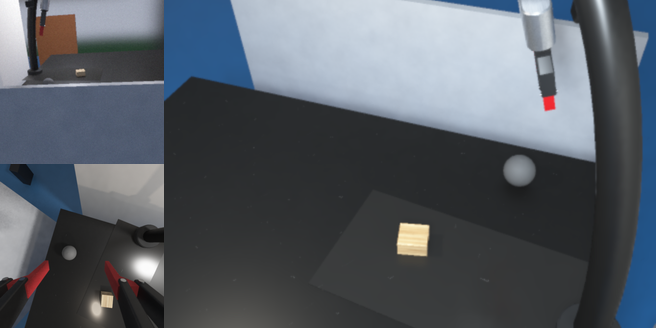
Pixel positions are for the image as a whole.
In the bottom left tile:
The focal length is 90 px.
Depth aside, aligning with the block needs a move of 9.8 centimetres right and 23.1 centimetres down.
The lateral shift required before the jaws line up with the ball is 4.3 centimetres left.
The along-axis distance from the fingertips to the block works out to 16.1 centimetres.
